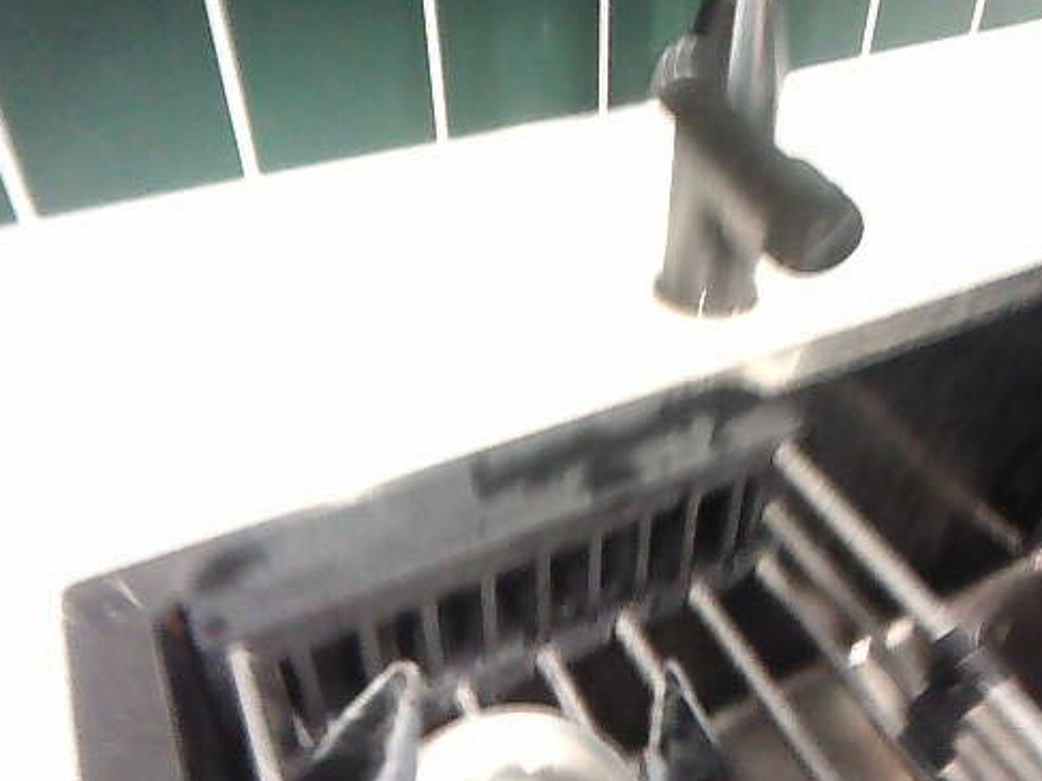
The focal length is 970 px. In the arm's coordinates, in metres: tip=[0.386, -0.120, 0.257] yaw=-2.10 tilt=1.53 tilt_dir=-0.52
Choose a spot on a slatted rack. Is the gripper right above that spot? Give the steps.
Slatted rack: at (784, 615)
Where the gripper would land: below the image
Offset right in the image ≈ 0.060 m
Offset up in the image ≈ 0.204 m
Image right, in the arm's axes = (cos(yaw), sin(yaw)) = (cos(-2.10), sin(-2.10)) = (-0.505, -0.863)
Image up, in the arm's axes = (-sin(yaw), cos(yaw)) = (0.863, -0.505)
Move = offset right * image right + offset up * image up = 0.060 * (-0.505, -0.863) + 0.204 * (0.863, -0.505) = (0.146, -0.155) m
New position = tip + move = (0.386, -0.120) + (0.146, -0.155) = (0.532, -0.275) m
Length of the move = sqrt(0.146^2 + (-0.155)^2) = 0.213 m
Lined up (within 0.02 m)? 0.213 >= 0.02, so no
